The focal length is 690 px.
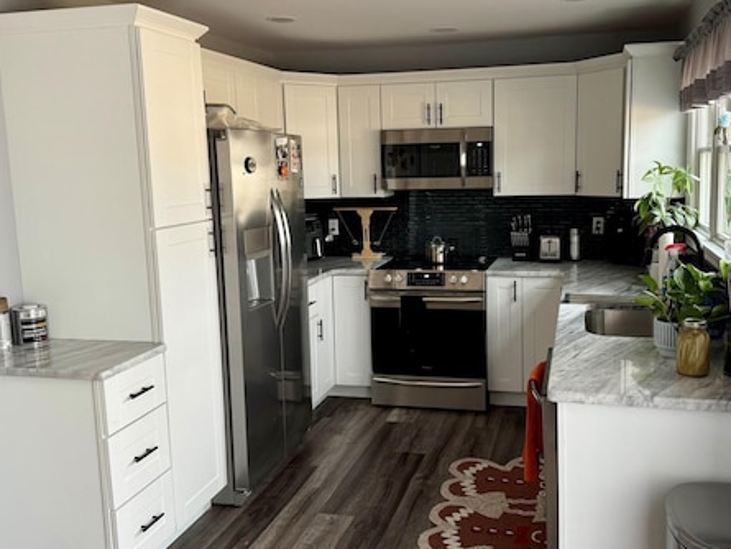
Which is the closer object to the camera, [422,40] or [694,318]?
[694,318]

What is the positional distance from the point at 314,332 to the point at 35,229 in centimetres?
195

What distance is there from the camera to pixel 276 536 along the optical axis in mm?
3133

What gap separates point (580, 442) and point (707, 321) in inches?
23.2

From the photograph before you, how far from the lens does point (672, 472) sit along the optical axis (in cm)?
203

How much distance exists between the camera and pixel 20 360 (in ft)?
8.98

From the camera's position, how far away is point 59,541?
2.71 metres

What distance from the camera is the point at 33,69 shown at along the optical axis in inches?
113

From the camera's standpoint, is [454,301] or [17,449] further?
[454,301]

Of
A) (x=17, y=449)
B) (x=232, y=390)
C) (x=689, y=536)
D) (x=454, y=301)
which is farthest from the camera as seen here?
(x=454, y=301)

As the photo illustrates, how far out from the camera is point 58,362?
2.70 m

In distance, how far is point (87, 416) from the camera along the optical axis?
8.56 feet

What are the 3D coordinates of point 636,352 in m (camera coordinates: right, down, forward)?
(0.97, 0.28, 2.44)

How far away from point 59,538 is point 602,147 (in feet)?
11.8

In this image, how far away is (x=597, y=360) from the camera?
2348 millimetres

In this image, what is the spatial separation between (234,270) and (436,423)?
1.79 metres

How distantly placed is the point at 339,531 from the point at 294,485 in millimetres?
532

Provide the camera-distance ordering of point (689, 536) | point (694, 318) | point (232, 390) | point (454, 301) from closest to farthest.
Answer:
point (689, 536)
point (694, 318)
point (232, 390)
point (454, 301)

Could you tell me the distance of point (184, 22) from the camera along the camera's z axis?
2991mm

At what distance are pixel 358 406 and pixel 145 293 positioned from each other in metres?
2.15

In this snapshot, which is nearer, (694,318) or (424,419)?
(694,318)

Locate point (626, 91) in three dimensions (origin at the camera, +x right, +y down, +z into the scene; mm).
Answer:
(1562, -1095, 4039)

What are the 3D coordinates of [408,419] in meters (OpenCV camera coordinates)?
(0.28, 0.93, 4.44)
